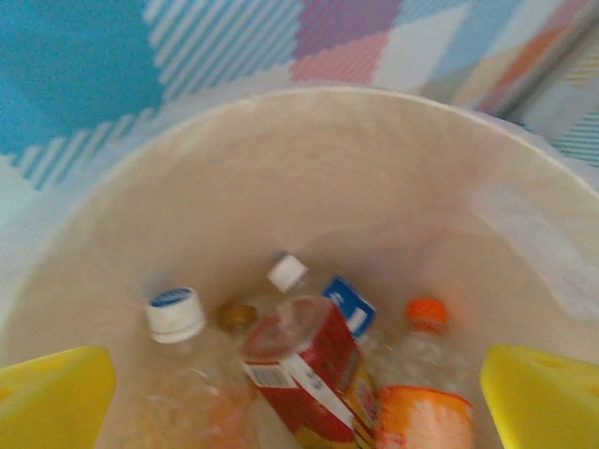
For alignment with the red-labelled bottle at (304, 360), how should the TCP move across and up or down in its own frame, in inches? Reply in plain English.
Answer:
The in-plane displacement from the gripper axis to the red-labelled bottle at (304, 360) amounts to 0.2 in right and 3.8 in down.
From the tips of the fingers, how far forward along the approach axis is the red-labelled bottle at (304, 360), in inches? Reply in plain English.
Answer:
Counting only the direction the gripper points, the red-labelled bottle at (304, 360) is ahead of the jaw tips by 3.7 in.
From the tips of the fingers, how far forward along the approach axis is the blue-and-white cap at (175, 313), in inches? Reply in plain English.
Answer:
Counting only the direction the gripper points, the blue-and-white cap at (175, 313) is ahead of the jaw tips by 3.8 in.
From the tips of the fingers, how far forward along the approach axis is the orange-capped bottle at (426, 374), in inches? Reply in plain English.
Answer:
Counting only the direction the gripper points, the orange-capped bottle at (426, 374) is ahead of the jaw tips by 4.3 in.
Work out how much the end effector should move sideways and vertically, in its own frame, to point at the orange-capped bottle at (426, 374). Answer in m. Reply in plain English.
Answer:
To center the orange-capped bottle at (426, 374) on the tool axis, the gripper moves 0.089 m right and 0.127 m down.
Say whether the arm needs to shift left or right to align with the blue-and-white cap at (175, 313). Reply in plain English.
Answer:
The blue-and-white cap at (175, 313) lies to the gripper's left.
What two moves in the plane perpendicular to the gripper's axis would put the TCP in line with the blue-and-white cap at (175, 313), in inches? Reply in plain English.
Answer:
The sideways and vertical offset from the gripper's axis to the blue-and-white cap at (175, 313) is 2.7 in left and 2.5 in down.
